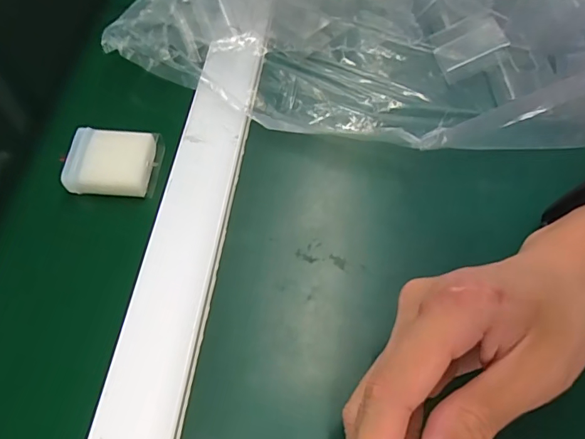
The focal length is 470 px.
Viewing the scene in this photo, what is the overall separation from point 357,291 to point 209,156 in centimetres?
12.7

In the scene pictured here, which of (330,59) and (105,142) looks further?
(330,59)

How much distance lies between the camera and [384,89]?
33.5 cm

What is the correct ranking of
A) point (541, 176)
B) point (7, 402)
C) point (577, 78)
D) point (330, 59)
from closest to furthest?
point (577, 78), point (541, 176), point (330, 59), point (7, 402)

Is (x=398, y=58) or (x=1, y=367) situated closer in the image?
(x=398, y=58)

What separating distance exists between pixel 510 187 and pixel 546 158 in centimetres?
3.7

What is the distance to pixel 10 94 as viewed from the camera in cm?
73.2

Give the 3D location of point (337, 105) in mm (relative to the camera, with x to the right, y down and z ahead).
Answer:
(31, -79, 325)

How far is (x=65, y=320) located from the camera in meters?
0.61

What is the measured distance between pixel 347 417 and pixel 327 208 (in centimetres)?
13.0

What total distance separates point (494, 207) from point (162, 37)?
0.793 ft

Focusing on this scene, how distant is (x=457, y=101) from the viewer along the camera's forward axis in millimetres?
335

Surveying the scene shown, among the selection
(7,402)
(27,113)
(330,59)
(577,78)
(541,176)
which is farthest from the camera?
(27,113)

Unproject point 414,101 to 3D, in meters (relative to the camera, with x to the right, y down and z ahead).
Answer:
(0.087, -0.084, 0.331)

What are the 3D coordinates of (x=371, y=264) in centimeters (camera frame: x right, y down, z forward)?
(4.6, 2.6, 27.2)

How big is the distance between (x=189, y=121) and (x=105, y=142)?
56 millimetres

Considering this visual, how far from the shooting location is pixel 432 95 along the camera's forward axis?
33.7 cm

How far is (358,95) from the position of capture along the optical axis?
332 mm

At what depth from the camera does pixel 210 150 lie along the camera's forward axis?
0.30 m

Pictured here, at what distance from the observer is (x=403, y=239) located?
28.2 cm

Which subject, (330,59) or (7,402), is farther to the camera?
(7,402)

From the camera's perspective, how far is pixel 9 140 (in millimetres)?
799

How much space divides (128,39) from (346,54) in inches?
6.10
